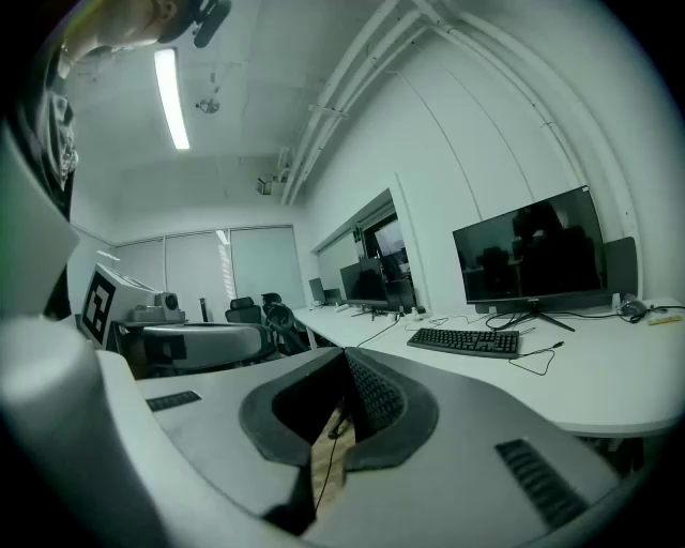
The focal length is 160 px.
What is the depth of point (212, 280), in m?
2.28
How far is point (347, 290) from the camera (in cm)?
164.2
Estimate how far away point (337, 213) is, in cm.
208.0
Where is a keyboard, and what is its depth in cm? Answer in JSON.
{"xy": [469, 343], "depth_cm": 47.6}
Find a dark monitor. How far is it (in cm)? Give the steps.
Position in the image: (362, 278)
Edges: (360, 261), (366, 304)
Size in pixels = √((366 − 360)² + (304 − 261)²) = 43 px
True size ≈ 37.2 cm
Depth = focal length × true size / size in pixels = 160 × 37.2 / 43 = 138.4 cm
